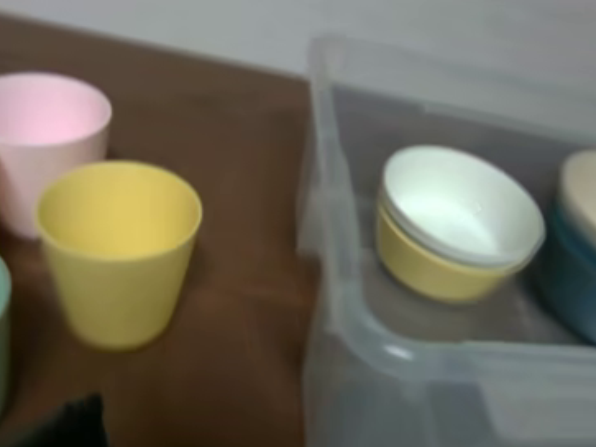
depth from camera for the white bowl at 457,204
Measure in inches. No need to be exact.
About 17 in.
I want to know how far the yellow cup at 119,211 is from the yellow bowl at 450,283. Measure in inches. No need to be exact.
I get 8 in.
What's nearer the camera in this picture, the yellow bowl at 450,283 or the yellow cup at 119,211?
Looks like the yellow cup.
The length of the yellow cup at 119,211 is what? Measure in inches. No need to be exact.
Around 4 in long.
